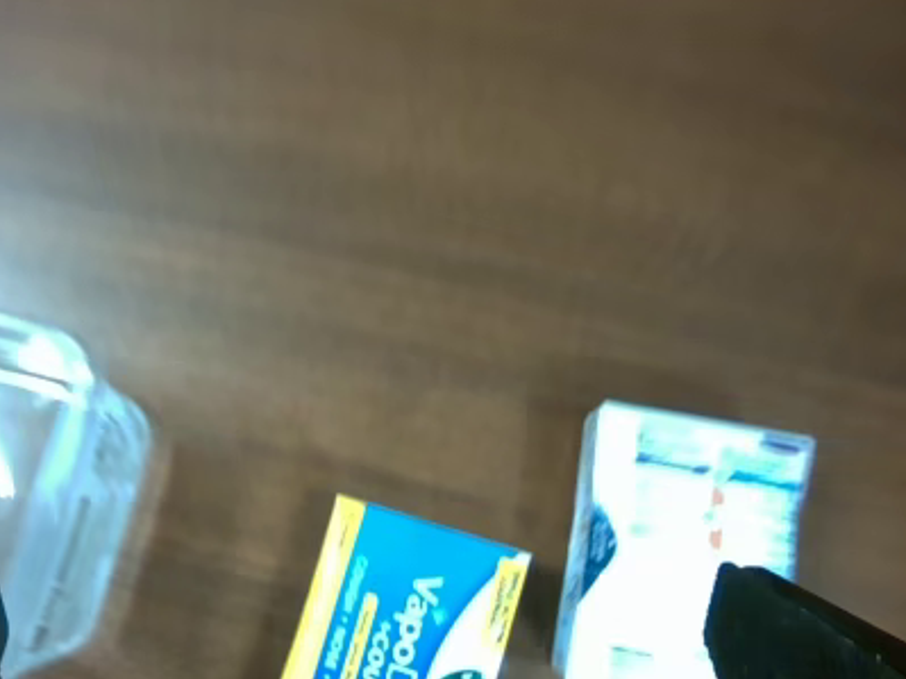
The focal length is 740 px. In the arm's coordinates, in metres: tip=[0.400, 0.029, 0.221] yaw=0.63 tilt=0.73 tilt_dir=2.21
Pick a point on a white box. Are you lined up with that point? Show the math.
White box: pixel (677, 546)
Spot straight below the gripper: (381, 569)
Gap right in the image ≈ 0.110 m
Gap up in the image ≈ 0.009 m
Image right, in the arm's axes = (cos(yaw), sin(yaw)) = (cos(0.63), sin(0.63)) = (0.808, 0.589)
Image up, in the arm's axes = (-sin(yaw), cos(yaw)) = (-0.589, 0.808)
Move = gap right × image right + gap up × image up = 0.110 × (0.808, 0.589) + 0.009 × (-0.589, 0.808) = (0.084, 0.072) m
Goal = tip + move = (0.400, 0.029) + (0.084, 0.072) = (0.484, 0.101) m
Length of the move = √(0.084² + 0.072²) = 0.111 m
Lined up (within 0.02 m)? 0.111 ≥ 0.02, so no
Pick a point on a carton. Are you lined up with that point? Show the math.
Carton: pixel (393, 636)
Spot straight below the gripper: (381, 569)
Gap right in the image ≈ 0.005 m
Gap up in the image ≈ -0.025 m
Image right, in the arm's axes = (cos(yaw), sin(yaw)) = (cos(0.63), sin(0.63)) = (0.808, 0.589)
Image up, in the arm's axes = (-sin(yaw), cos(yaw)) = (-0.589, 0.808)
Move = gap right × image right + gap up × image up = 0.005 × (0.808, 0.589) + (-0.025) × (-0.589, 0.808) = (0.019, -0.017) m
Goal = tip + move = (0.400, 0.029) + (0.019, -0.017) = (0.419, 0.012) m
Length of the move = √(0.019² + (-0.017)²) = 0.025 m
Lined up (within 0.02 m)? 0.025 ≥ 0.02, so no
